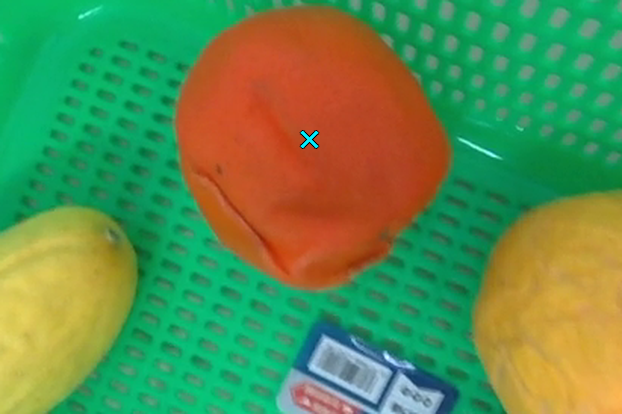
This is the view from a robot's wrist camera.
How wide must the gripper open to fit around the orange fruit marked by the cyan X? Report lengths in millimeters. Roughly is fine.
64 millimetres

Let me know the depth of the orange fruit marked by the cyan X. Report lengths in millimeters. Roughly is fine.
139 millimetres

